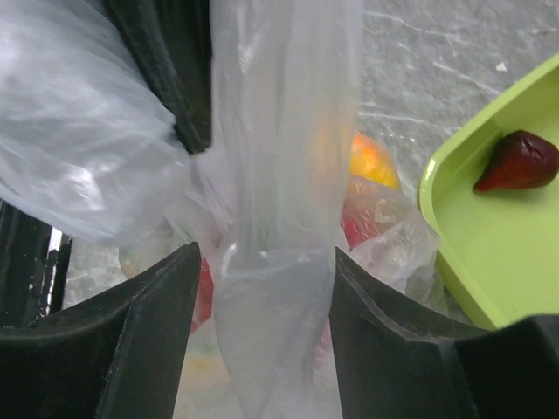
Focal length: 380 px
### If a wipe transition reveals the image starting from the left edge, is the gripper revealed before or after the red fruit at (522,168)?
Before.

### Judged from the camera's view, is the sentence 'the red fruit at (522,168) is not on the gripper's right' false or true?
False.

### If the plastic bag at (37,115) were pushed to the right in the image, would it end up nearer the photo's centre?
Yes.

